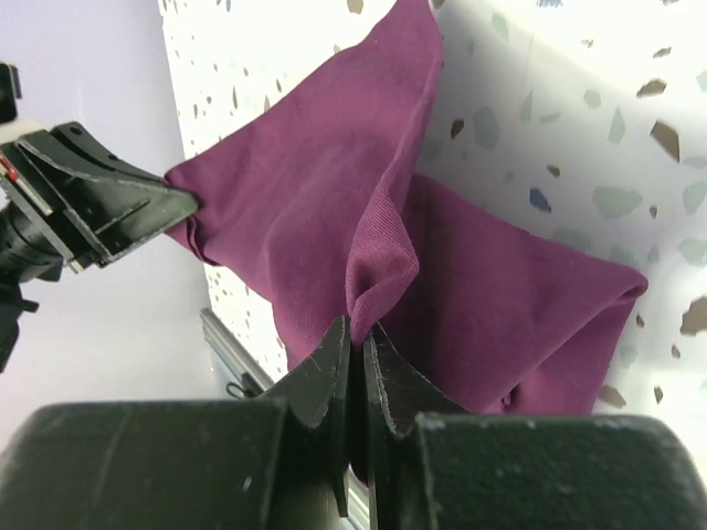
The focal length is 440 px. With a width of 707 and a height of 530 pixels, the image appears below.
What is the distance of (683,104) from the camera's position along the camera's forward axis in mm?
172

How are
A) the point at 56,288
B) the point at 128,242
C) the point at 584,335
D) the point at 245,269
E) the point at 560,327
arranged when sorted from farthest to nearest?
1. the point at 56,288
2. the point at 128,242
3. the point at 245,269
4. the point at 584,335
5. the point at 560,327

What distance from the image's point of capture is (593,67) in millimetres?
193

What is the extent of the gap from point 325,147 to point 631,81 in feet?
0.522

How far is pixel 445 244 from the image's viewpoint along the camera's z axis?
215 millimetres

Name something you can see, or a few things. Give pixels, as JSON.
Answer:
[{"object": "cloth", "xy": [331, 210]}]

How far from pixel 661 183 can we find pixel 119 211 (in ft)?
1.084

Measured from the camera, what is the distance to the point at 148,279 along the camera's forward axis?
77.3cm

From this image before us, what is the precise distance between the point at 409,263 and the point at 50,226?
0.943ft

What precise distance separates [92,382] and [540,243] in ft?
2.773

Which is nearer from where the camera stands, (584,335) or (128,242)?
(584,335)

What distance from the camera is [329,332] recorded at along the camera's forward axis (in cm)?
12.2

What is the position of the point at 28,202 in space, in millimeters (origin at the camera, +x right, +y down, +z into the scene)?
(-228, -47, 293)

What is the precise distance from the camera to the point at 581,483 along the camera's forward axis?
0.030 metres

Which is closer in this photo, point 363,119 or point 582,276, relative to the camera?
point 582,276

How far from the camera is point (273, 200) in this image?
28.2 cm

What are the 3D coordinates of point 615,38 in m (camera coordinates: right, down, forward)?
(0.108, -0.100, 0.183)

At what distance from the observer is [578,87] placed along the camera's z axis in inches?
7.91
